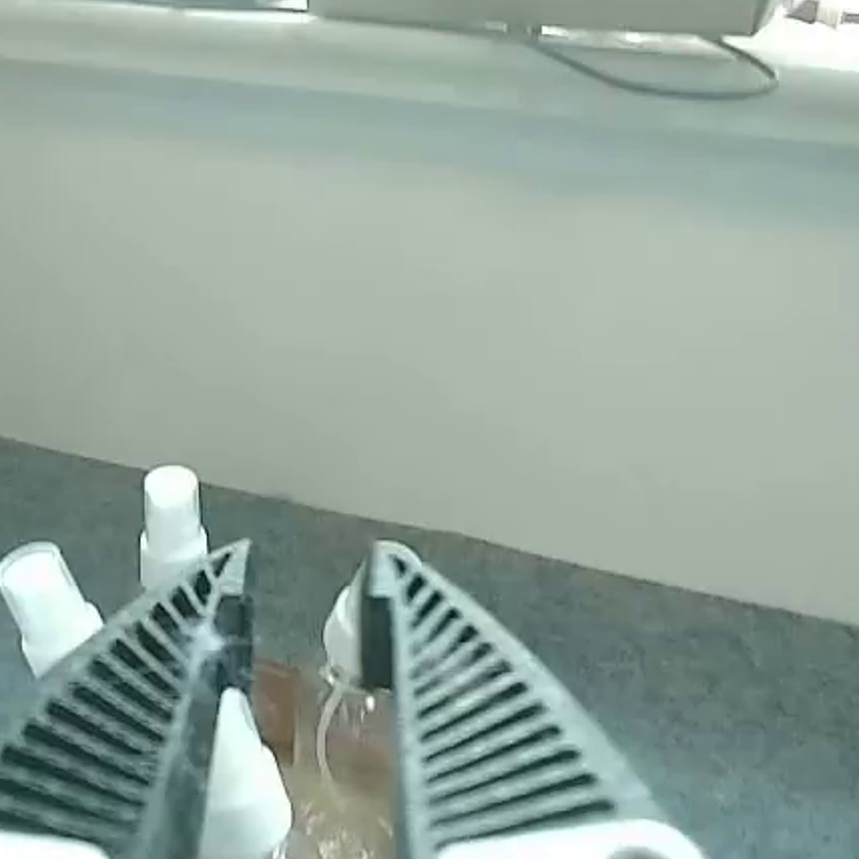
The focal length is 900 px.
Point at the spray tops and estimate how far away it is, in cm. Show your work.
Position in the image: (171, 508)
Endpoints: (145, 525), (203, 525)
Span in the image = 203 − 145 = 58 px
True span ≈ 1.9 cm
Depth = focal length × true span / span in the image = 900 × 1.9 / 58 = 29.5 cm
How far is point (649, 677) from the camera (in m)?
0.42
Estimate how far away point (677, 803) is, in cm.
35.8
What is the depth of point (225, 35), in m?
0.39
